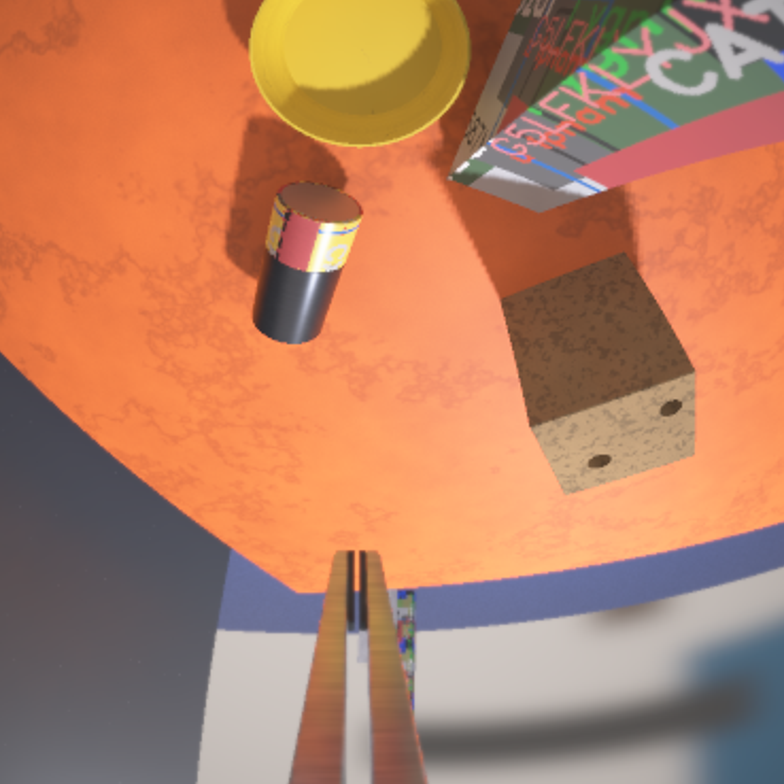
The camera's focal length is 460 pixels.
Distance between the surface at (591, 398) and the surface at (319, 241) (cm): 11.1
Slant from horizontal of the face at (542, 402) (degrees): 90
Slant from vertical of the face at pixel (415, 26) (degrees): 90
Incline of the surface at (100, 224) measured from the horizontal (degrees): 0
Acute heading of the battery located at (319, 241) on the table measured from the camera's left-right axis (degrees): 70
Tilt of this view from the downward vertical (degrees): 48
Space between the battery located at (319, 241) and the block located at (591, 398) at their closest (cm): 7.5
